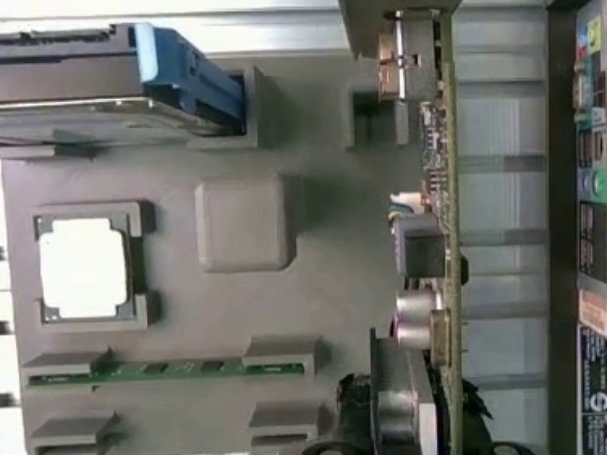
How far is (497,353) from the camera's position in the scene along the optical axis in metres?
0.34

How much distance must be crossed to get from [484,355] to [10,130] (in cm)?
25.0

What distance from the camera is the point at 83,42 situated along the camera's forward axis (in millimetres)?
189

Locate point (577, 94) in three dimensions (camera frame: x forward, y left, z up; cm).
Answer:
(29.9, -13.5, 6.5)

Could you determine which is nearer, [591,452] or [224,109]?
[224,109]

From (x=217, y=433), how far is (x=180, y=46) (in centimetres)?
22.8

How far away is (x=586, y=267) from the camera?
30.3 cm

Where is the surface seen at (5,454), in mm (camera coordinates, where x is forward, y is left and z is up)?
(368, 161, -123)

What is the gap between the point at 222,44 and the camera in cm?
33.9

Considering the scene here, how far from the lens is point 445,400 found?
0.402 ft

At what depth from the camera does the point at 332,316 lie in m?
0.34

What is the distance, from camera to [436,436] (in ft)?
0.38

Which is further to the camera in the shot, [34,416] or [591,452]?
[34,416]

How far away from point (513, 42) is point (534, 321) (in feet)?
0.49

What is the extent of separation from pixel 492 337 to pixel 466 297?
1.04 inches

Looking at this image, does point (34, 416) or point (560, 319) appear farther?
point (34, 416)

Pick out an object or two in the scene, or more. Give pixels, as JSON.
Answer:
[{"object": "gpu", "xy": [441, 191]}]

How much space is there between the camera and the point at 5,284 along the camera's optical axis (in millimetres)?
360
